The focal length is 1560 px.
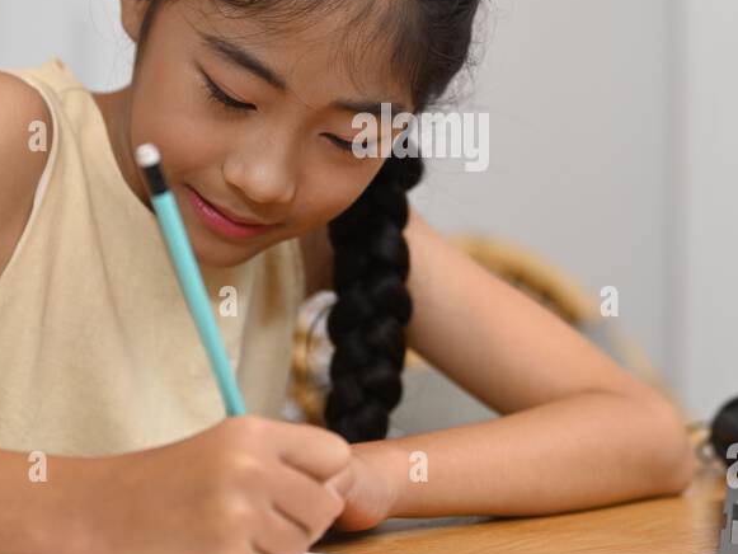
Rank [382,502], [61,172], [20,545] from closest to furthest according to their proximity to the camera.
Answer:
[20,545]
[382,502]
[61,172]

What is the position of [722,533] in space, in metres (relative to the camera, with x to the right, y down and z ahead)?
(0.17, 0.13, 0.77)

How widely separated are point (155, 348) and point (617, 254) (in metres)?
1.73

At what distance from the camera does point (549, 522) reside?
2.94 ft

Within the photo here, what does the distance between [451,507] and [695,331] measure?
5.63 feet

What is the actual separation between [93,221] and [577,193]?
5.89 feet

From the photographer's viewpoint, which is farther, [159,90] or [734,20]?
[734,20]

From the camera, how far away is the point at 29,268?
1024mm

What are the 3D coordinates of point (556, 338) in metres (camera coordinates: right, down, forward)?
(0.13, 0.04, 1.12)

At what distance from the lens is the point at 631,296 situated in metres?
2.71

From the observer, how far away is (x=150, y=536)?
0.63 metres

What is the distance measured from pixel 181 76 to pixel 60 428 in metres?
0.29

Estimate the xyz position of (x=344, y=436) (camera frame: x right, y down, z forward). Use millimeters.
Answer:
(-16, 106, 1043)

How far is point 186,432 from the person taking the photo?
43.8 inches

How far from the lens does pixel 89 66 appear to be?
3218mm

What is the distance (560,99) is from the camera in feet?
9.07

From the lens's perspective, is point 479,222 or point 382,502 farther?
point 479,222

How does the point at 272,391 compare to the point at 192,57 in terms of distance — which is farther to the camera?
the point at 272,391

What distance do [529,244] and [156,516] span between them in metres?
2.23

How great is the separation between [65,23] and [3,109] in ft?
7.56

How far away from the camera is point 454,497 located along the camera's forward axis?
0.87m

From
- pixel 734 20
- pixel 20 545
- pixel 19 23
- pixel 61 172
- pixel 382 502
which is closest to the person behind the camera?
pixel 20 545

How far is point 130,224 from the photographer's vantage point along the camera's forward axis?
3.52 ft
